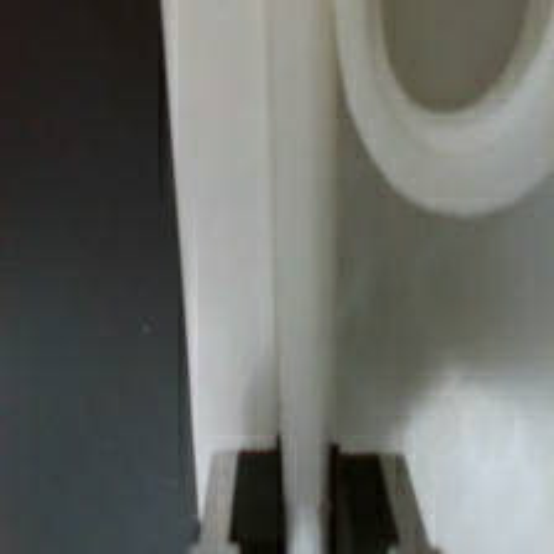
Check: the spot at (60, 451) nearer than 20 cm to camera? yep
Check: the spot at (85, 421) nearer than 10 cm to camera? nope
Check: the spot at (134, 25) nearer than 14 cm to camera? yep
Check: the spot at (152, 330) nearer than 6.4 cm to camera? nope
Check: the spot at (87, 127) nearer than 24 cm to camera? yep
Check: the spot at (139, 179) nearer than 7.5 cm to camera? nope
